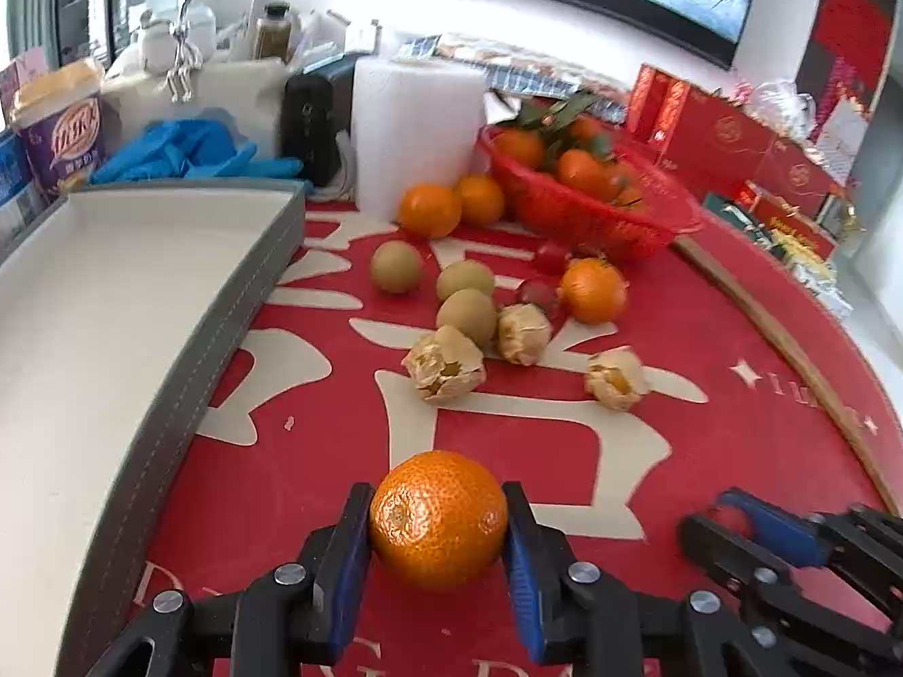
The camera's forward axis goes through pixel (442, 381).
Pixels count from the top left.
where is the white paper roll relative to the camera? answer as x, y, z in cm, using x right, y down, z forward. (-1.0, -15.1, 19.3)
